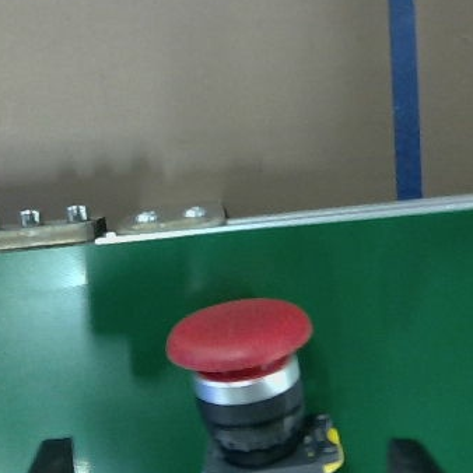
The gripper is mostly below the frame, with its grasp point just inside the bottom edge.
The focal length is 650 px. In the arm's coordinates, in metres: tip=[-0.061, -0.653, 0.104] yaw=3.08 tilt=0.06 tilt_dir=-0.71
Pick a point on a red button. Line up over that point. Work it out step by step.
Red button: at (245, 339)
Where the gripper would land: (237, 436)
Offset right in the picture ≈ 0.003 m
Offset up in the picture ≈ 0.027 m
Picture right, in the arm's axes = (cos(yaw), sin(yaw)) = (cos(3.08), sin(3.08)) = (-0.998, 0.062)
Picture up, in the arm's axes = (-sin(yaw), cos(yaw)) = (-0.062, -0.998)
Move = offset right × picture right + offset up × picture up = 0.003 × (-0.998, 0.062) + 0.027 × (-0.062, -0.998) = (-0.005, -0.027) m
New position = tip + move = (-0.061, -0.653) + (-0.005, -0.027) = (-0.066, -0.680) m
Length of the move = √((-0.005)² + (-0.027)²) = 0.027 m
Lined up before moving (within 0.02 m)? 0.027 ≥ 0.02, so no
